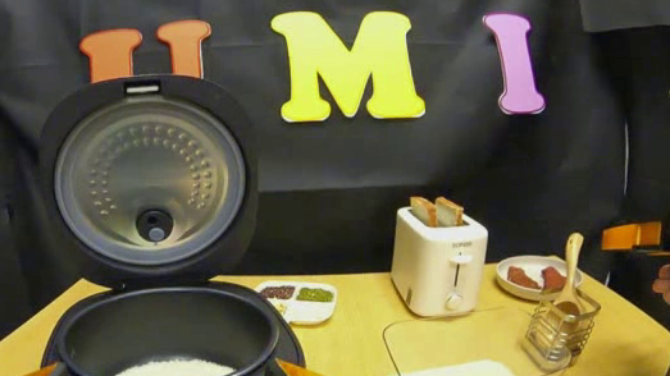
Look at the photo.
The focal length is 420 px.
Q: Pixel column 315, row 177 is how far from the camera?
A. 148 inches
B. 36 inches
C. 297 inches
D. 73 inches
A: B
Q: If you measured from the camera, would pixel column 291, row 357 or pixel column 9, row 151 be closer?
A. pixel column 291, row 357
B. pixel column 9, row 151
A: A
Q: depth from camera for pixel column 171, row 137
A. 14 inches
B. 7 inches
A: A
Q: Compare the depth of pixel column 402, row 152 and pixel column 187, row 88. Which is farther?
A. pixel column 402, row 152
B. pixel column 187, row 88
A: A
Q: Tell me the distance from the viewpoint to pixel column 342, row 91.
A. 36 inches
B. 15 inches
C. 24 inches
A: A
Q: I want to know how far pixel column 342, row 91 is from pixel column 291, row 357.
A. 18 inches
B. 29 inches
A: B
